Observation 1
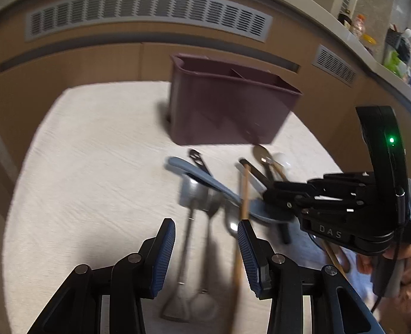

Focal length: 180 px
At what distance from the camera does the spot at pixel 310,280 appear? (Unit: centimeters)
Looks like 6 centimetres.

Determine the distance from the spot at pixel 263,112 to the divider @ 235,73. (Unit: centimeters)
Straight line: 7 centimetres.

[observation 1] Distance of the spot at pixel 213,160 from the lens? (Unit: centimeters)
24 centimetres from the camera.

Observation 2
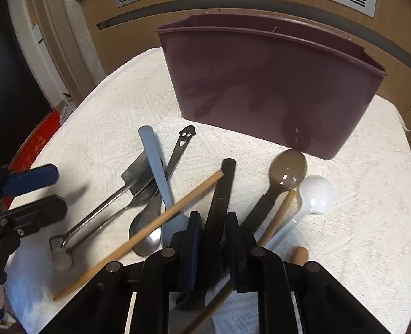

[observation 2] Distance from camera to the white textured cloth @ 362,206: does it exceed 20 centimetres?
No.

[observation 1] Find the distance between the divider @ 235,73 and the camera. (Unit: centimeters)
About 25 centimetres.

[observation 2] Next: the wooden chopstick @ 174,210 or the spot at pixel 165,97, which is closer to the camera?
I'd say the wooden chopstick @ 174,210.

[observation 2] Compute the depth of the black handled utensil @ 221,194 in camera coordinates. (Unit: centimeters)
The depth is 14 centimetres.

